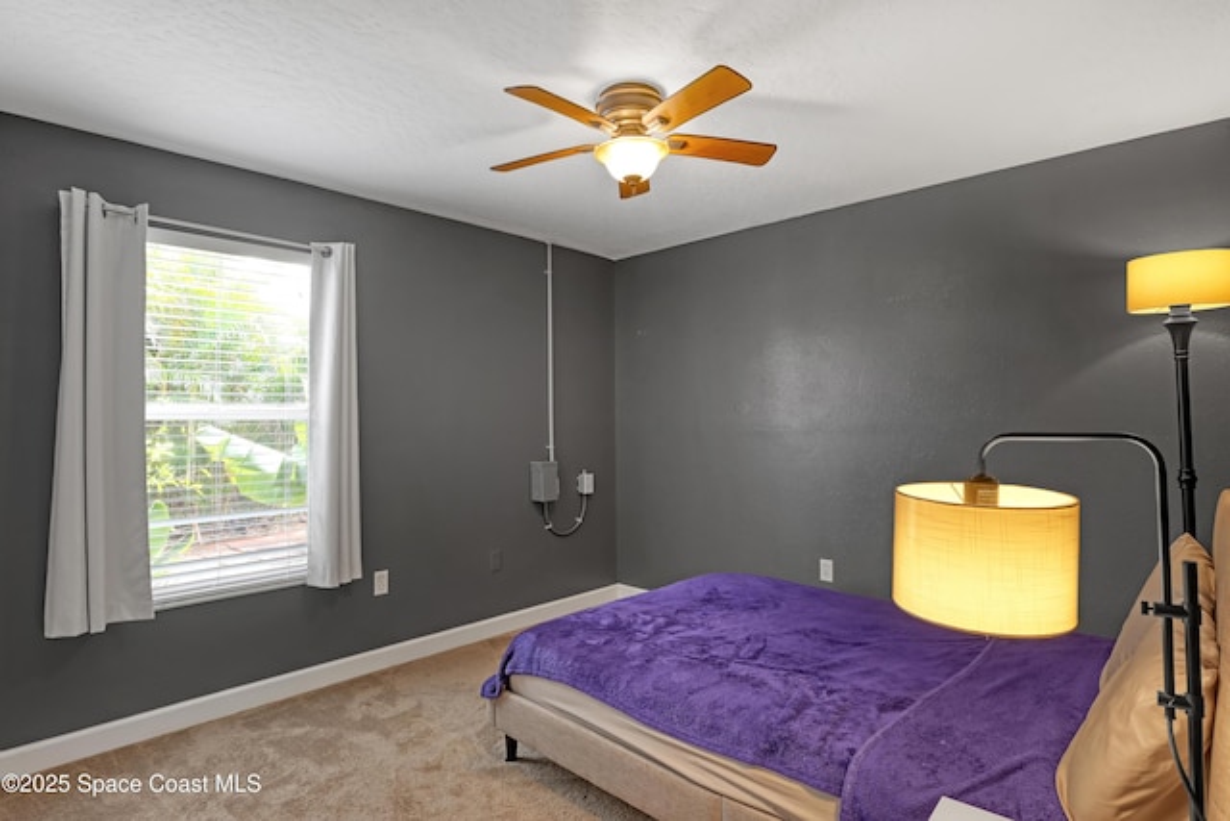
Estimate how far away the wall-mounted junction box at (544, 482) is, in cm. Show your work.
Endpoints: (544, 460), (544, 503)
Physical size: about 27.7 cm
Size in pixels = 503 - 460 = 43 px
Focal length: about 660 px
Distance from the camera = focal length * physical size / size in pixels = 660 * 27.7 / 43 = 425.2 cm
